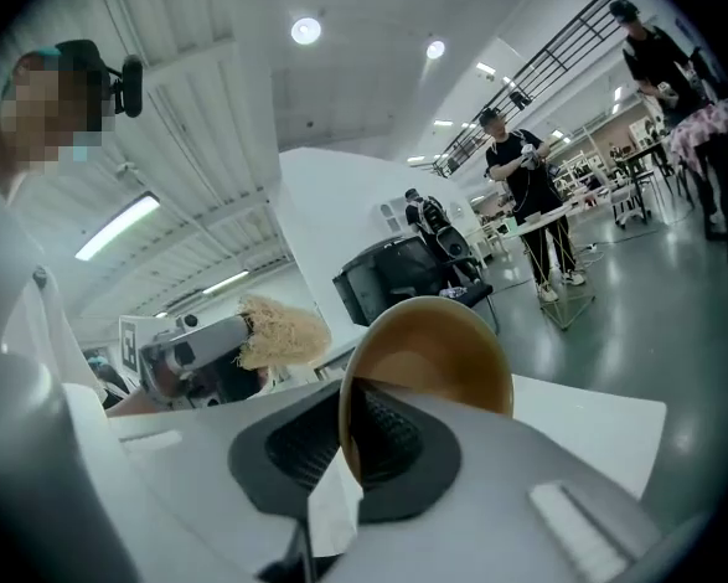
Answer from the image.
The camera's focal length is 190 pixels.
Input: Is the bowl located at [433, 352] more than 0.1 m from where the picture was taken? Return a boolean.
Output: True
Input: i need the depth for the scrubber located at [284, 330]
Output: About 0.15 m.
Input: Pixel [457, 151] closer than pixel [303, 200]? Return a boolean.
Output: False
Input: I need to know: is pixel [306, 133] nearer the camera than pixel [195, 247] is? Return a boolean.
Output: False
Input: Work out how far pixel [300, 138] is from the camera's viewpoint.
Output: About 4.55 m.
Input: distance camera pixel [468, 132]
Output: About 4.40 m.
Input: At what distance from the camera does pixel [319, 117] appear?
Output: About 4.11 m.
